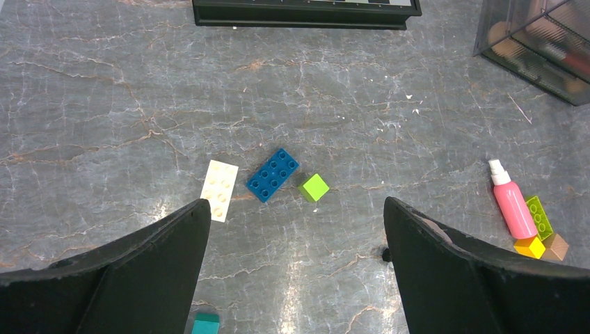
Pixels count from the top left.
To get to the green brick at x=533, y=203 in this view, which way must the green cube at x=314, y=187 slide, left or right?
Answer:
Right
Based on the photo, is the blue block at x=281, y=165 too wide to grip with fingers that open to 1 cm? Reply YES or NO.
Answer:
YES
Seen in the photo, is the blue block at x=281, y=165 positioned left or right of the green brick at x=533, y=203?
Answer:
Left
